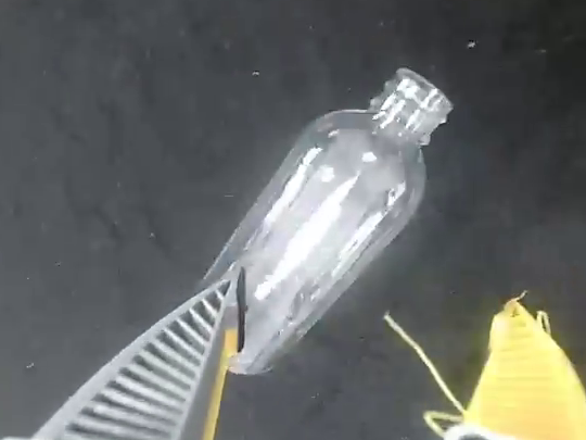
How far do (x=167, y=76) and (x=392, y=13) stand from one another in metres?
0.096

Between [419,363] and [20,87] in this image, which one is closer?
[419,363]

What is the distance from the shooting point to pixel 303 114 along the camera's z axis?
0.602 feet

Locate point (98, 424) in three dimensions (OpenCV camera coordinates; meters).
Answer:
(-0.032, 0.034, 0.083)

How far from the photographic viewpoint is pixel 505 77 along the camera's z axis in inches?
5.90

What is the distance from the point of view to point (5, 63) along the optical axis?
248 mm

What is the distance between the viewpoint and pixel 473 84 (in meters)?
0.154

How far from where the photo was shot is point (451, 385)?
191 mm

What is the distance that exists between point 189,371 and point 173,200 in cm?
13.7

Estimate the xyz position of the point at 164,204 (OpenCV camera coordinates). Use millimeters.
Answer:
(-59, -7, 228)

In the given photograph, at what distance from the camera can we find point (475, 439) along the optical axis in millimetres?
76

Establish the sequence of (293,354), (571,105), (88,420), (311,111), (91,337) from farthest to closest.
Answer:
(91,337) → (293,354) → (311,111) → (571,105) → (88,420)

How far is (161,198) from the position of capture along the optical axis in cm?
22.8

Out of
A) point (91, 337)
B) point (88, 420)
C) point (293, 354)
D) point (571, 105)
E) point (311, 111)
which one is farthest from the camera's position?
point (91, 337)

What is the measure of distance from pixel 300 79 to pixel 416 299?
0.092 metres

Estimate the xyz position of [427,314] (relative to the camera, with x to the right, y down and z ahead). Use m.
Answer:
(0.051, 0.036, 0.186)

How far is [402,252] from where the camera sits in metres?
0.183

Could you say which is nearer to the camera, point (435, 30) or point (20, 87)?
point (435, 30)

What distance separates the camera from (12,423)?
1.211 feet

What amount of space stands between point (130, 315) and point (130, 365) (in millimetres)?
177

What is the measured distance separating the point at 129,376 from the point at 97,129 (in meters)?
0.168

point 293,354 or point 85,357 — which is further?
point 85,357

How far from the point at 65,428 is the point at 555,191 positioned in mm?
145
